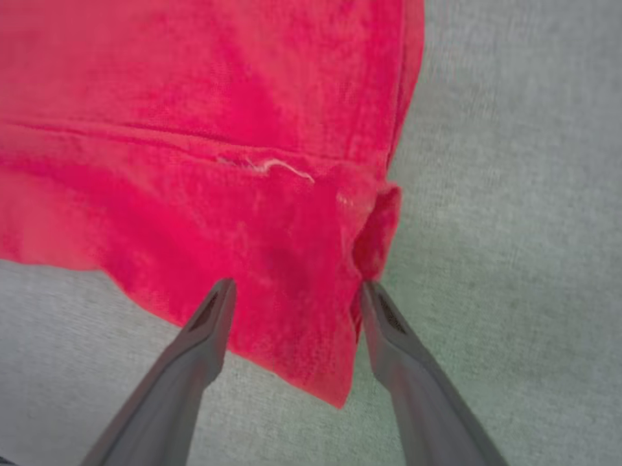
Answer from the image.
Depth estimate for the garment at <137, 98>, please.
14 cm.

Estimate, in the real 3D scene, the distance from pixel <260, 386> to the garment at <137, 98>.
15 cm.

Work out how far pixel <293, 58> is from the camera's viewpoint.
14 cm.

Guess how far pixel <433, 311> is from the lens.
14 cm.

